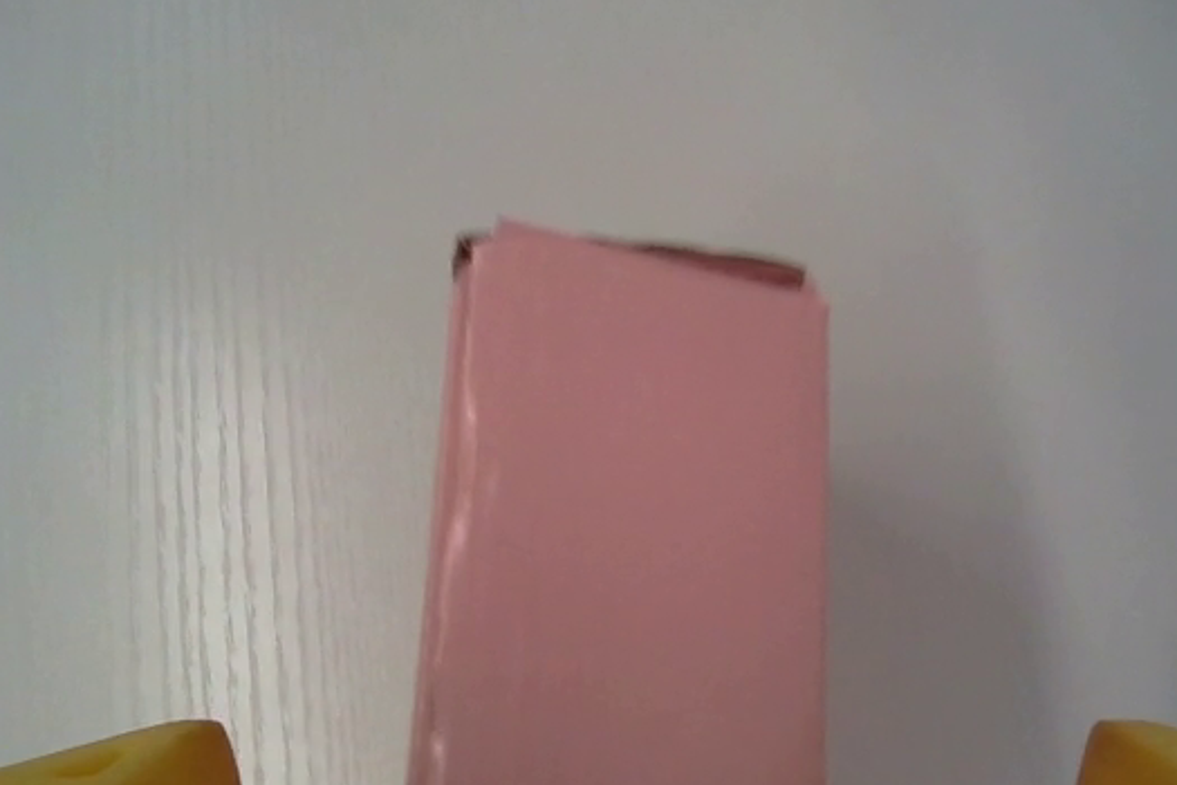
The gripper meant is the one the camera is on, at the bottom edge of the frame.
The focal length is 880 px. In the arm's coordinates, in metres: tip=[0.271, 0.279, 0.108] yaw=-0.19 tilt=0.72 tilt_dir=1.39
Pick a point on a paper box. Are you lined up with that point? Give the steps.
Paper box: at (633, 606)
Spot straight below the gripper: (667, 758)
Gap right in the image ≈ -0.003 m
Gap up in the image ≈ 0.015 m
Image right, in the arm's axes = (cos(yaw), sin(yaw)) = (cos(-0.19), sin(-0.19)) = (0.982, -0.189)
Image up, in the arm's axes = (-sin(yaw), cos(yaw)) = (0.189, 0.982)
Move = gap right × image right + gap up × image up = -0.003 × (0.982, -0.189) + 0.015 × (0.189, 0.982) = (0.000, 0.015) m
New position = tip + move = (0.271, 0.279) + (0.000, 0.015) = (0.271, 0.294) m
Length of the move = √(0.000² + 0.015²) = 0.015 m
Lined up (within 0.02 m)? 0.015 < 0.02, so yes
